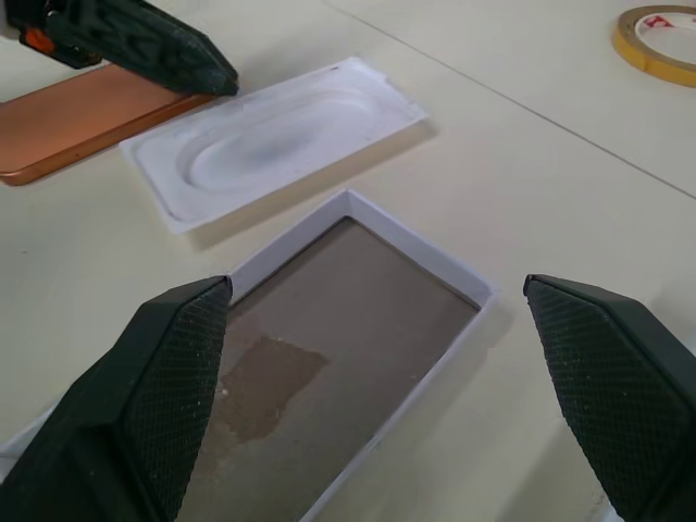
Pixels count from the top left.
The spot at (451, 454) lies at roughly 6 inches from the camera.
The camera sees the spot at (401, 328) at a depth of 7 inches.
In this image, the depth of the spot at (334, 143) is roughly 10 inches.
The distance from the camera to the spot at (244, 232) comes out to 9 inches.
The picture puts the spot at (239, 248) at a depth of 8 inches.
Comparing how far the spot at (363, 450) and the spot at (178, 111) are from the camera, the farther is the spot at (178, 111).
The distance of the spot at (239, 248) from the spot at (451, 454) is about 5 inches.
